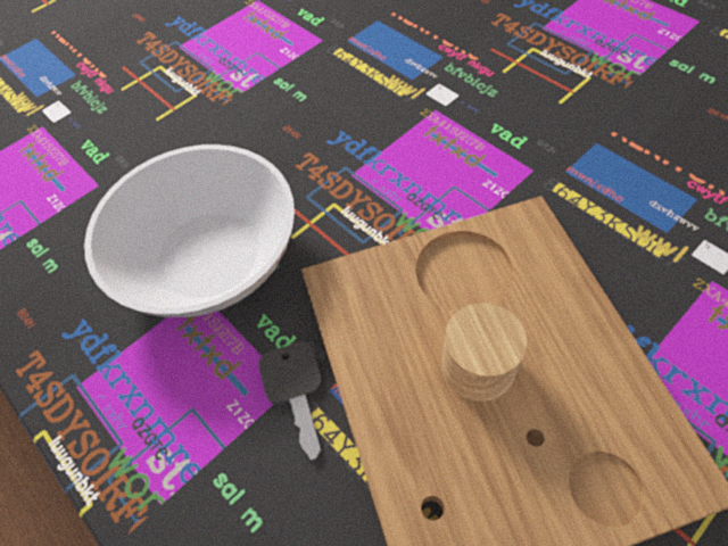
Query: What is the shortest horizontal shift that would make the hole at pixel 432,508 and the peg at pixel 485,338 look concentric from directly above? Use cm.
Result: 7 cm
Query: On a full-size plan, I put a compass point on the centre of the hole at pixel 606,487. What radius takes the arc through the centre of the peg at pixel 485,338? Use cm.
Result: 7 cm
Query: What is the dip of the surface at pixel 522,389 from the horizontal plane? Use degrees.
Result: 0 deg
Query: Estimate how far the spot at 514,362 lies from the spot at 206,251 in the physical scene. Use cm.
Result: 18 cm
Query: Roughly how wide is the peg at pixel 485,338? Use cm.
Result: 3 cm
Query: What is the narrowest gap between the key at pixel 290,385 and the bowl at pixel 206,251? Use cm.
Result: 3 cm
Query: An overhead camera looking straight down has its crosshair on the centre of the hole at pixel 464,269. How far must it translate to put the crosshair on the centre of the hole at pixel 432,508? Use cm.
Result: 11 cm
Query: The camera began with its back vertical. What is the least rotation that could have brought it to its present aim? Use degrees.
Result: 58 deg
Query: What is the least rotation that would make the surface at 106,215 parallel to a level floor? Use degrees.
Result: 72 deg
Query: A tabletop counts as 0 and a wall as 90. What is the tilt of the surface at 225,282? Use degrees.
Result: 1 deg
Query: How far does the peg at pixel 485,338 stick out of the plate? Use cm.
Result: 3 cm
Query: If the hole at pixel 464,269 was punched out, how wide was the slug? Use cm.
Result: 5 cm
